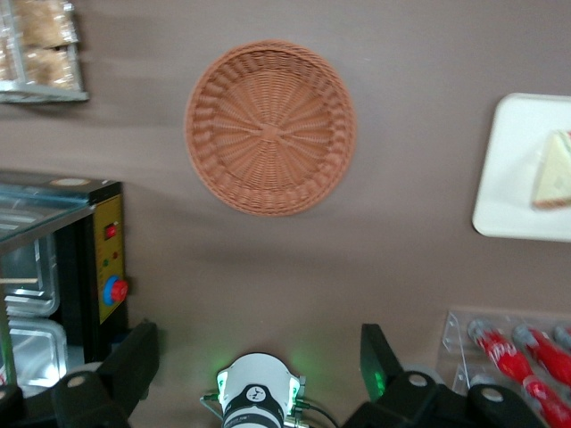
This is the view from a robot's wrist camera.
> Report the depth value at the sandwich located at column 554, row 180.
654 mm
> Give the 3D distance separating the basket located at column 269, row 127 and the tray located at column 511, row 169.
463 mm
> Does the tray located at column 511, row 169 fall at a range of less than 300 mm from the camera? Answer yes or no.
No
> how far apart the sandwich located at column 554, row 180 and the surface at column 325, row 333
546 mm
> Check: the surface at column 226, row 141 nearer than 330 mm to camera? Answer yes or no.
No
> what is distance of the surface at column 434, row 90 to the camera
620 mm
